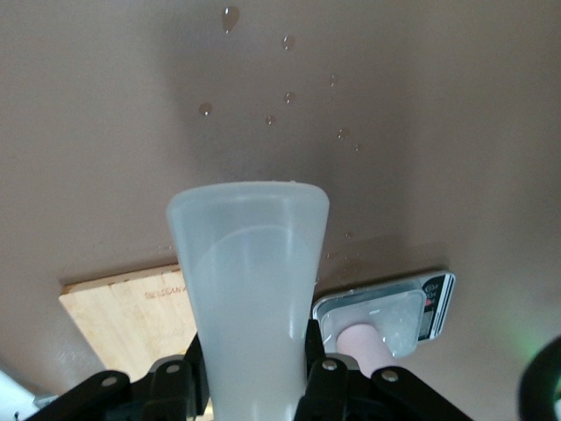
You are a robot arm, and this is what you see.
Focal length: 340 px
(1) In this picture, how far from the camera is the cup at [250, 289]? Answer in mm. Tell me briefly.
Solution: I'd say 124 mm.
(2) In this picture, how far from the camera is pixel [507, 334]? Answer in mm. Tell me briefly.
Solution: I'd say 623 mm.
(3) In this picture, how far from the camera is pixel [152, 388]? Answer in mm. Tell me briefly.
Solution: I'd say 105 mm.
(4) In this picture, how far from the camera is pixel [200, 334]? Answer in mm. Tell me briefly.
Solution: I'd say 131 mm.
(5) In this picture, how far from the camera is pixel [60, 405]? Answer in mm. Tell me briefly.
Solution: I'd say 96 mm.
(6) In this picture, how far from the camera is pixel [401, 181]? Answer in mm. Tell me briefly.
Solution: I'd say 383 mm.
